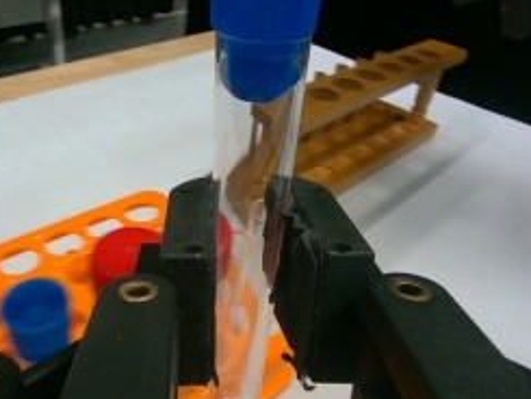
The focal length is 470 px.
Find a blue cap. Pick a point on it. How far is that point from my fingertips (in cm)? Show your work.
Where the fingertips would meet: at (241, 233), depth: about 11.4 cm
Blue cap: at (33, 306), depth: about 11.3 cm
Ahead = object depth - fingertip depth = 11.3 - 11.4 = -0.1 cm
Right of the fingertips: about -5.0 cm
Down from the fingertips: about 1.8 cm
Distance = sqrt(ahead^2 + right^2 + down^2) = sqrt((-0.1)^2 + (-5.0)^2 + 1.8^2) = 5.3 cm
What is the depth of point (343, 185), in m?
0.359
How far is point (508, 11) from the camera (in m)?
0.224
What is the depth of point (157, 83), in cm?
50.3
